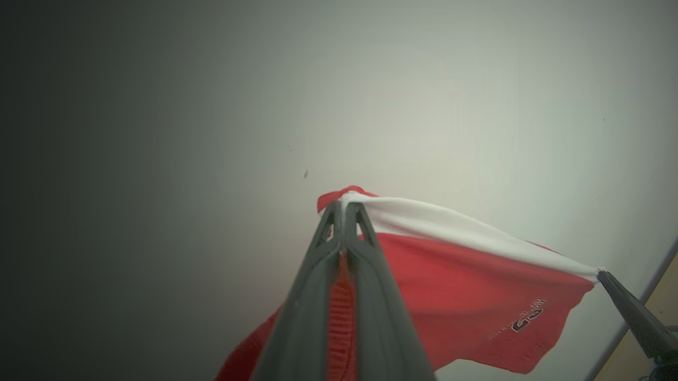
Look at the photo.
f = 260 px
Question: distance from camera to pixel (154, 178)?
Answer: 0.247 m

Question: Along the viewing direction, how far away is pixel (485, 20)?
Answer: 0.384 m

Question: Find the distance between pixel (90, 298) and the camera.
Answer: 0.251 m

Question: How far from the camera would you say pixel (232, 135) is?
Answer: 0.264 m

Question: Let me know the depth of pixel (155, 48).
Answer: 0.221 m

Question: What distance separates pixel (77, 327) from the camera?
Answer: 0.252 m

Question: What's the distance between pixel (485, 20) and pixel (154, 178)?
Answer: 0.499 m

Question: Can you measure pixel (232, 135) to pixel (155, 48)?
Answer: 0.096 m

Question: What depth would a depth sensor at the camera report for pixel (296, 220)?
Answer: 0.315 m

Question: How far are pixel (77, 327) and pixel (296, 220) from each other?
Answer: 0.253 m

